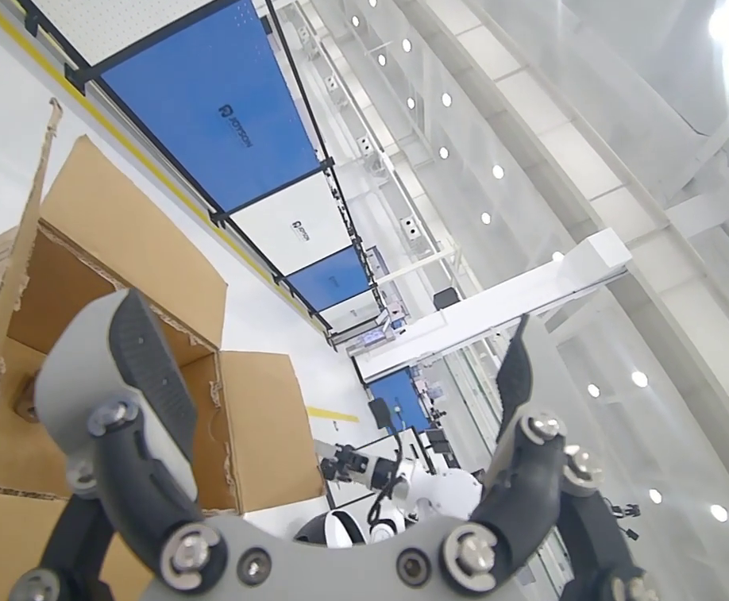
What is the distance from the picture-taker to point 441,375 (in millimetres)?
9443

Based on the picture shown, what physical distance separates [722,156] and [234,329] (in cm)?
922.9

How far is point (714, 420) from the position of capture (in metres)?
7.13

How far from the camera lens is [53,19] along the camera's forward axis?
1.60 m

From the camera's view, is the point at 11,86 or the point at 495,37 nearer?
the point at 11,86

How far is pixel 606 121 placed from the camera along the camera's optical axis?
8121 millimetres

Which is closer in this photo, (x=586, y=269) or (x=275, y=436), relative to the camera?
(x=275, y=436)

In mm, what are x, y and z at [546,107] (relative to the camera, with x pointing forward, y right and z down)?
(8360, 3944, -4192)

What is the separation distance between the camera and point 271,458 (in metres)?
0.51

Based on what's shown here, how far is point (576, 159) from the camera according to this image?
8021 mm

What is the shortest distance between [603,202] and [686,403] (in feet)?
14.14

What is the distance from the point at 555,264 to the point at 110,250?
8874 millimetres

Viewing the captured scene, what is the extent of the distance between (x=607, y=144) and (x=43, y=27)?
367.42 inches

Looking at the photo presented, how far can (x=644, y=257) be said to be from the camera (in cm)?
744.1

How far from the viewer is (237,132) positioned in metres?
2.58

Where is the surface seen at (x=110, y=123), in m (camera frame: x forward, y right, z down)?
(2.054, -1.481, -1.040)

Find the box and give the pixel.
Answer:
(55,325)

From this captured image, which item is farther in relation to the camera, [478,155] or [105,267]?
[478,155]
